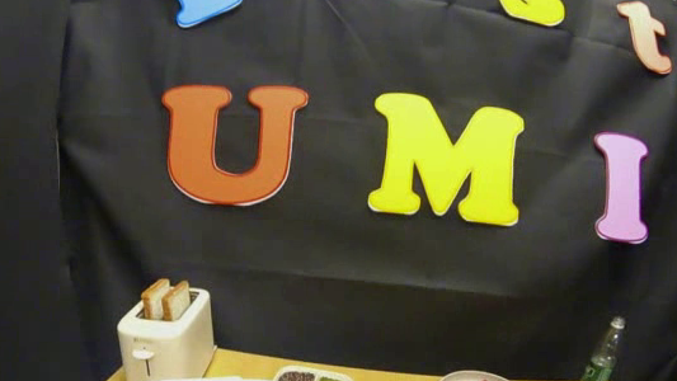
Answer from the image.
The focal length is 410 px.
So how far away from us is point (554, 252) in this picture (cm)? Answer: Point (554, 252) sits about 85.2 cm away.
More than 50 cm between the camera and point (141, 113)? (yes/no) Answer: yes
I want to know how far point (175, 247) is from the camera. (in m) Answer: 0.824 m.
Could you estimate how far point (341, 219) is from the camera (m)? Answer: About 0.863 m.
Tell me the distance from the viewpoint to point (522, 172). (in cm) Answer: Point (522, 172) sits about 86.4 cm away.
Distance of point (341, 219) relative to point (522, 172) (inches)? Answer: About 17.1 in.
